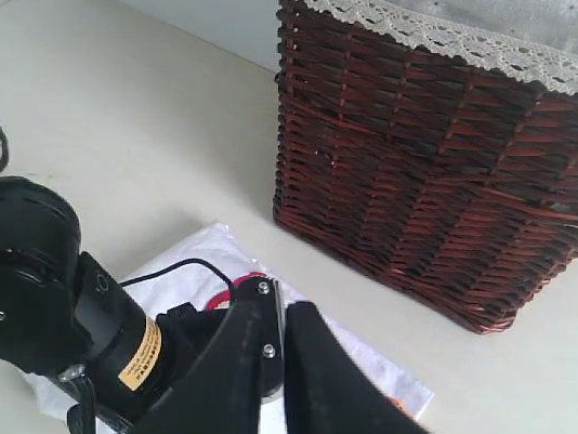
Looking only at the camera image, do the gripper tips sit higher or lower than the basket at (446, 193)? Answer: The gripper tips are lower in the camera image.
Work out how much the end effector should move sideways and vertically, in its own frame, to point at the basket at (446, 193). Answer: Move 14.5 cm to the right and 7.8 cm down.
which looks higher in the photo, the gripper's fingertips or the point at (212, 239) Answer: In the photo, the point at (212, 239) appears higher than the gripper's fingertips.
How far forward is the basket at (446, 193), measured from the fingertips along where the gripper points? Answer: It's 29.8 cm.
